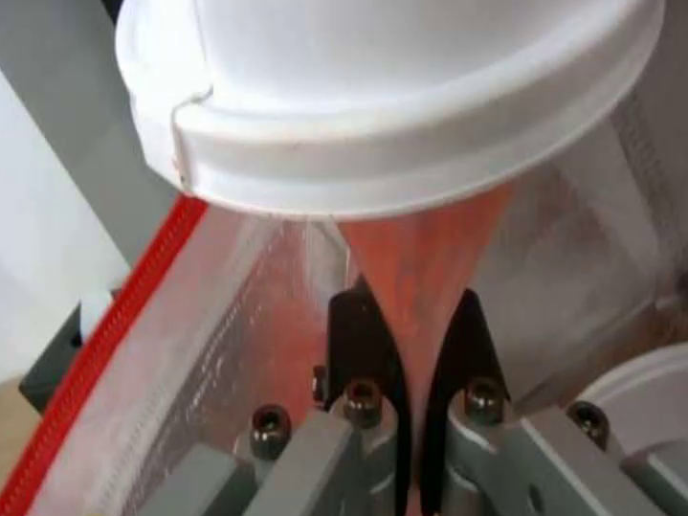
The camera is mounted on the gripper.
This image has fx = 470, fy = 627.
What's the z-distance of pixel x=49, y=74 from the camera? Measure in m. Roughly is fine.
0.61 meters
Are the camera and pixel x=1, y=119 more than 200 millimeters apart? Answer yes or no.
yes
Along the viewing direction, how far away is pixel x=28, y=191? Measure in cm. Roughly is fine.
63 centimeters
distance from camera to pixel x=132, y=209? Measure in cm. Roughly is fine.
70 centimeters
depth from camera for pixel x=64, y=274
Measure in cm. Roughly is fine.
68 centimeters
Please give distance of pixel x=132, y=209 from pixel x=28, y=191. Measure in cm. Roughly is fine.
13 centimeters
